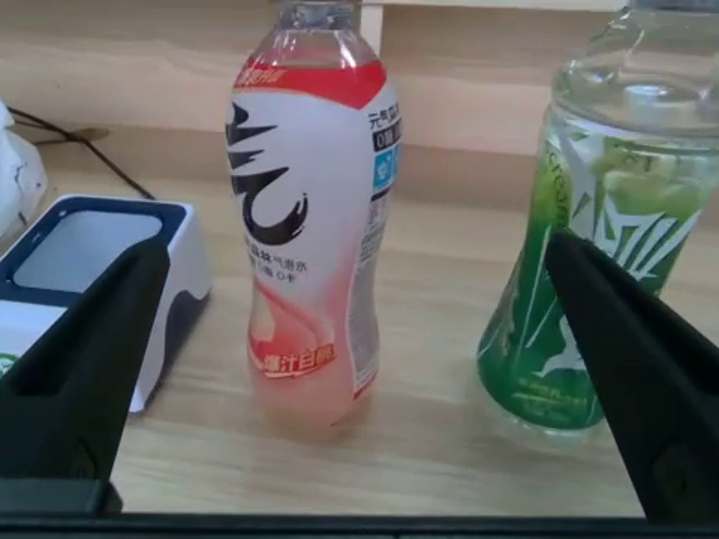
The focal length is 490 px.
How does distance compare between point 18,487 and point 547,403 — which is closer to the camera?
point 18,487

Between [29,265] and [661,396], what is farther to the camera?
[29,265]

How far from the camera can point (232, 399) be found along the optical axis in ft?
0.896

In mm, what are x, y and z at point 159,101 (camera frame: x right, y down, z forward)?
(-246, -207, 584)

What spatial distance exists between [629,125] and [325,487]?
0.197 m

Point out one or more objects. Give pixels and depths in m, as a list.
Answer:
- green bottle [611,195]: 0.172 m
- pink bottle [313,225]: 0.171 m

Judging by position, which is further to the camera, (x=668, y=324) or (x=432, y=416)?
(x=432, y=416)

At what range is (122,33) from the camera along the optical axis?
21.27 inches

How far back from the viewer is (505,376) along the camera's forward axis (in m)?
0.242

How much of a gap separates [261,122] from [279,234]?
0.040 meters

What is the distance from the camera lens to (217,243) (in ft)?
1.297

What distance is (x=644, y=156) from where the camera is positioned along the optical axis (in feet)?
0.536

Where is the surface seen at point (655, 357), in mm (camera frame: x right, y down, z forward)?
(51, 15, 88)

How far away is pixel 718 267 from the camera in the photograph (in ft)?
1.313

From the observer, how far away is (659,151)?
16.2 cm

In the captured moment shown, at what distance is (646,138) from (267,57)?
0.123 meters

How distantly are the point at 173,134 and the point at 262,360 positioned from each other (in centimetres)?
45.0

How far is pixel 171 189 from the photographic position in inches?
18.43
